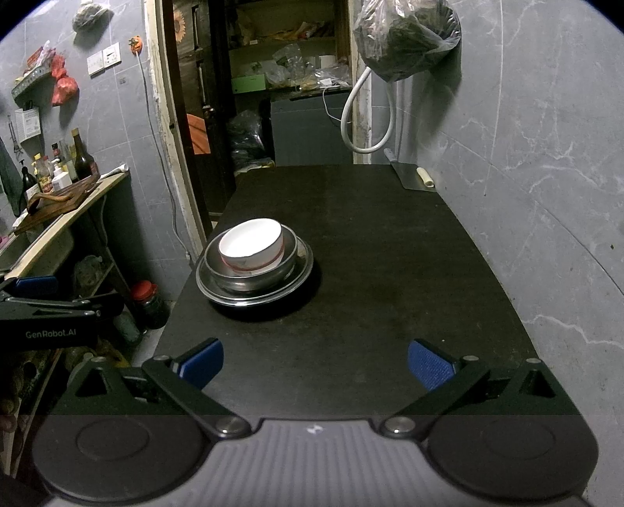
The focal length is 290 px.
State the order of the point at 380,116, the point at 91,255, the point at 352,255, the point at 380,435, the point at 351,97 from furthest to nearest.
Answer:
the point at 91,255, the point at 380,116, the point at 351,97, the point at 352,255, the point at 380,435

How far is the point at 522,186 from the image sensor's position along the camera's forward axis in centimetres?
30.1

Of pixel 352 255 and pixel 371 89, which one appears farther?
pixel 371 89

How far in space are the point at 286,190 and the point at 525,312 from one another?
53.8 cm

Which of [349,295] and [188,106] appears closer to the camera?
[349,295]

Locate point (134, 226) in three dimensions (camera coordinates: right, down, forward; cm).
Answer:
(-82.2, -19.7, 113.0)

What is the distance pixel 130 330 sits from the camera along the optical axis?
3.877 feet

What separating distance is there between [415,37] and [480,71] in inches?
5.48

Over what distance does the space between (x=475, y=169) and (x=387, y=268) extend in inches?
9.75

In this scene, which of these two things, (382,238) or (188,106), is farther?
(188,106)

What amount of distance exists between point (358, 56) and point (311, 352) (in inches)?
36.36

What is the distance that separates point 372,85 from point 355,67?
8.9 cm

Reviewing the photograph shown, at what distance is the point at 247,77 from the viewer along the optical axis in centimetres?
165.8

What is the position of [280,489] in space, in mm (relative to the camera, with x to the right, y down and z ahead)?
(-5, 36, 37)

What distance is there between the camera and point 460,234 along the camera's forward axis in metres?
0.474

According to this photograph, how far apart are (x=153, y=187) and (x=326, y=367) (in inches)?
43.06

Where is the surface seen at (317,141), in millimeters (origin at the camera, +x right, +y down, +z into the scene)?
(16, -611, 1285)

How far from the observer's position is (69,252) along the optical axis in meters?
0.794

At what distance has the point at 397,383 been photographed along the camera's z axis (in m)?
0.271

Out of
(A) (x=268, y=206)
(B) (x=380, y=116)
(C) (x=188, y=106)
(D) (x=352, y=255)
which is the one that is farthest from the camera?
(C) (x=188, y=106)

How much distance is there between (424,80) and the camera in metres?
0.573

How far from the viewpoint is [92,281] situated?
0.983m

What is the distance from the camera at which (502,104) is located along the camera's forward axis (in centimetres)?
30.4
